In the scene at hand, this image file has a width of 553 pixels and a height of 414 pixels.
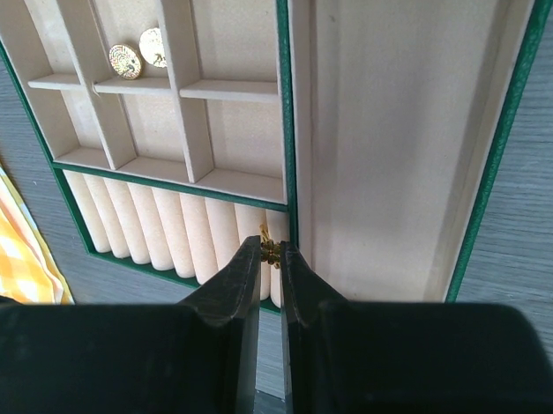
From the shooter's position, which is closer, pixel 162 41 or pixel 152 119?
pixel 162 41

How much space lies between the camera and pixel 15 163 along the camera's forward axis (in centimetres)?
25.4

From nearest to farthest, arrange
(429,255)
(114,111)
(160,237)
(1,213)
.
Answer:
(429,255) → (114,111) → (160,237) → (1,213)

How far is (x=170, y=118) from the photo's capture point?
163mm

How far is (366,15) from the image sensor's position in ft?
0.363

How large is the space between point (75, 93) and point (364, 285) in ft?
0.589

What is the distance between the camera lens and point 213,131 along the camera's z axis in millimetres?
157

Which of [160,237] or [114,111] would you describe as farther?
[160,237]

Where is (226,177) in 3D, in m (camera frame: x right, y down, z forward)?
(-0.023, -0.014, 0.160)

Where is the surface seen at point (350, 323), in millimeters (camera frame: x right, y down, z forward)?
(7, 11, 34)

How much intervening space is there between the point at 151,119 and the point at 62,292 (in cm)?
25.0

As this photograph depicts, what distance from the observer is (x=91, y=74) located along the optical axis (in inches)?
6.02

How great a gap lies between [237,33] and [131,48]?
0.052 meters

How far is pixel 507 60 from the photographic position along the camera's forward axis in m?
0.101

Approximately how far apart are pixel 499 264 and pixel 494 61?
8.0cm

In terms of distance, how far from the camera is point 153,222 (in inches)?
7.47

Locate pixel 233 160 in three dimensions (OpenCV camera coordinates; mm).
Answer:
(-20, -22, 161)

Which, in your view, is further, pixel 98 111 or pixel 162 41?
pixel 98 111

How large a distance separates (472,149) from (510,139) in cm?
1.2

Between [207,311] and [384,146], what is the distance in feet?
0.299

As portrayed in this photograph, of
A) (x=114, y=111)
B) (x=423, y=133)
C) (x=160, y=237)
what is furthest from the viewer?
(x=160, y=237)

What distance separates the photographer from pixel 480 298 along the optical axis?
150 millimetres

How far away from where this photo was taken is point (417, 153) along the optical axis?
0.415ft
